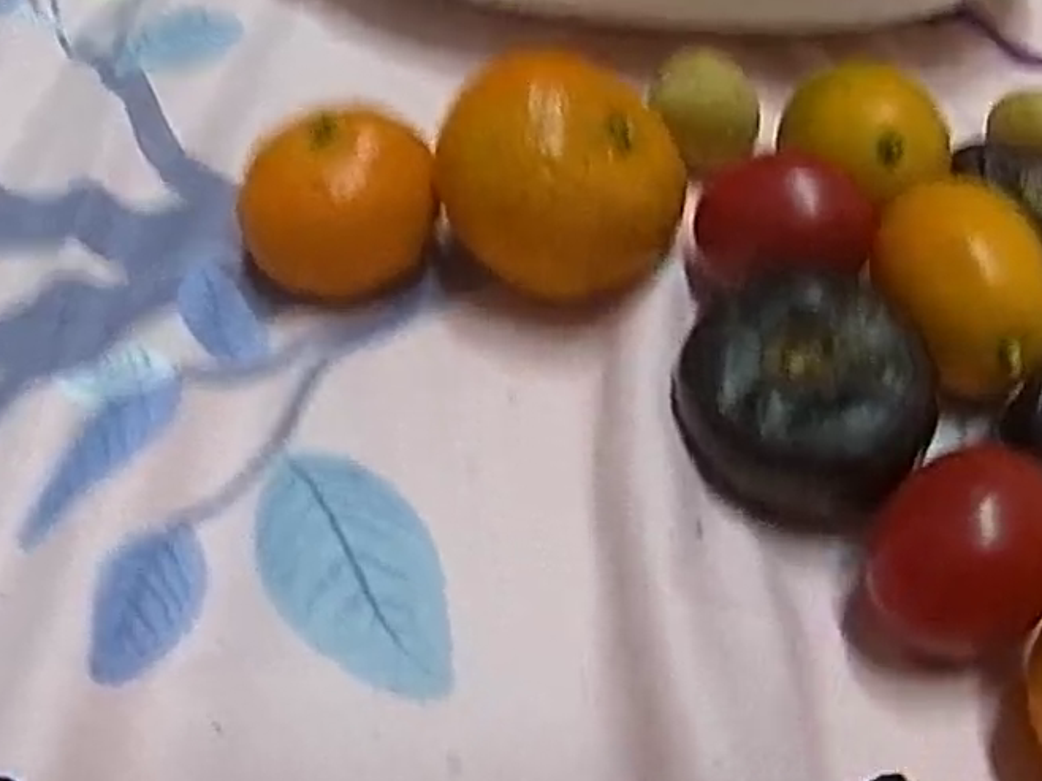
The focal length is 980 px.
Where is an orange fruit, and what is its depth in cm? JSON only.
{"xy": [558, 168], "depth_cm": 15.1}
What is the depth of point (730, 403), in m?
0.14
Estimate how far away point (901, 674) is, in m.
0.13
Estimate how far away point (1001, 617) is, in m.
0.11
